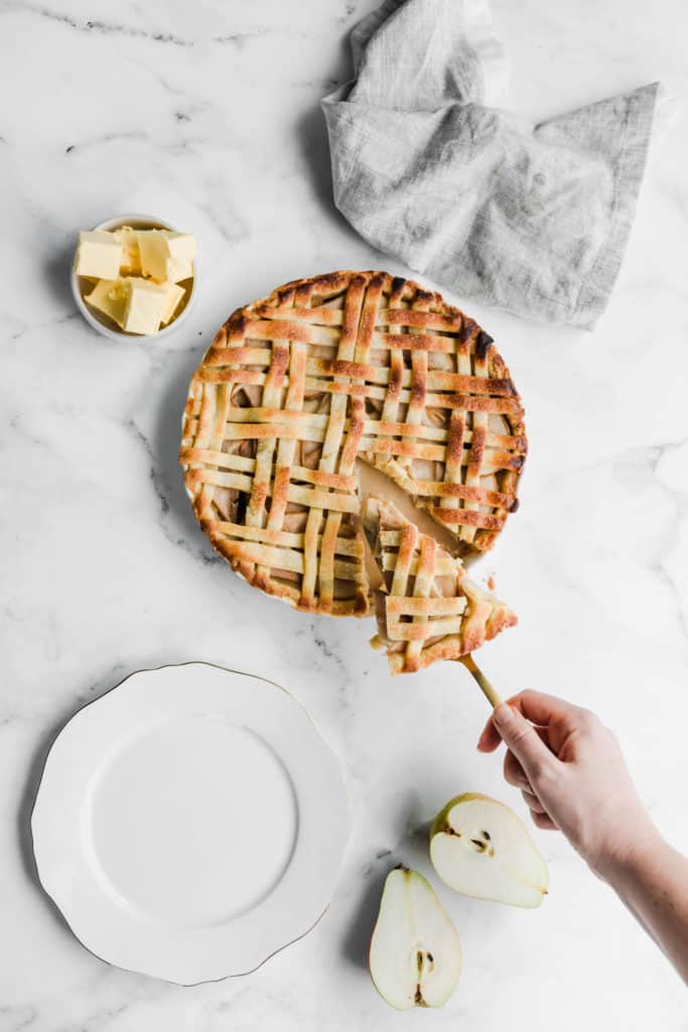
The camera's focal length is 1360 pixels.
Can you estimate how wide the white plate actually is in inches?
9.1 in
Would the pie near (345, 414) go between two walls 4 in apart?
no
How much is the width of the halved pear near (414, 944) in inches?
2.5 in
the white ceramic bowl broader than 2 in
yes
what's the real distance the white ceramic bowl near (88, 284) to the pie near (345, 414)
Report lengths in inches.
7.8 in
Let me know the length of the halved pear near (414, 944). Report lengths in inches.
4.0 in
